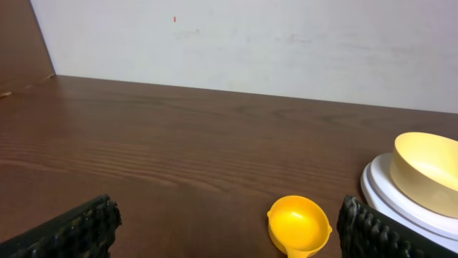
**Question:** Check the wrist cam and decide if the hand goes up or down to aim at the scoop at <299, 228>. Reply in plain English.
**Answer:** Direction: down.

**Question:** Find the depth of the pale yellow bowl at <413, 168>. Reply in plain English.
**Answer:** 10.0 inches or so.

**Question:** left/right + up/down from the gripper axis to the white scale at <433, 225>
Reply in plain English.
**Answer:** Move 8.7 inches right and 5.2 inches down.

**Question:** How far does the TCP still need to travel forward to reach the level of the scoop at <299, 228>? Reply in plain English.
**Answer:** Approximately 4.7 inches.

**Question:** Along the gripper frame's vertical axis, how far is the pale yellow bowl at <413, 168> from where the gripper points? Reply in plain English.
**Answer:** Shift 3.1 inches down.

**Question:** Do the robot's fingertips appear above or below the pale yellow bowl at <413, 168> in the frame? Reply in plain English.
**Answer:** The robot's fingertips appear below the pale yellow bowl at <413, 168> in the frame.

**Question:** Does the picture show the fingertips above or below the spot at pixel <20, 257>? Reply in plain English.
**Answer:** The fingertips appear above the spot at pixel <20, 257> in the picture.

